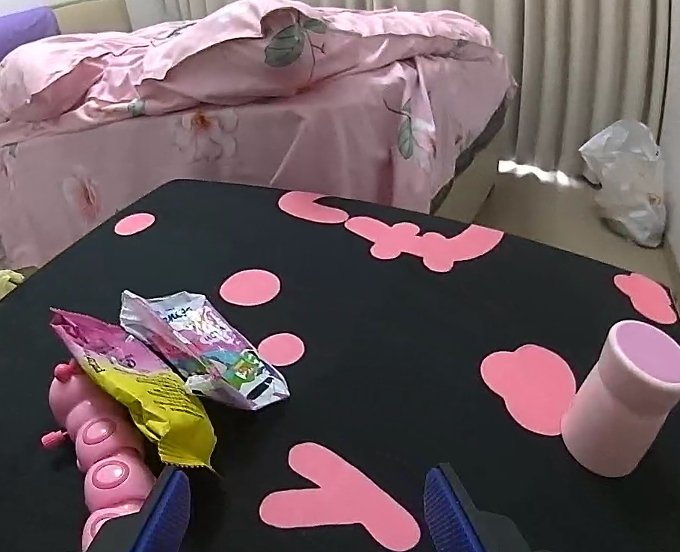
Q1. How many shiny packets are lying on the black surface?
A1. There are two packets.

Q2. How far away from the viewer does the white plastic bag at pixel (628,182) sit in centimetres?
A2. 140.6 centimetres

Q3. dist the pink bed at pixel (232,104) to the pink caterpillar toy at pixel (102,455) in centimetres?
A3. 45.5 centimetres

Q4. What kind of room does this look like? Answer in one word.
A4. Bedroom

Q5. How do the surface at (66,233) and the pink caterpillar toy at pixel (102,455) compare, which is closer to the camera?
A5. the pink caterpillar toy at pixel (102,455)

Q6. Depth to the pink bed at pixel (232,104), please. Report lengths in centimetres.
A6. 52.1 centimetres

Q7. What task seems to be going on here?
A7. A gripper seems to be about to pick up or move items on the black tabletop.

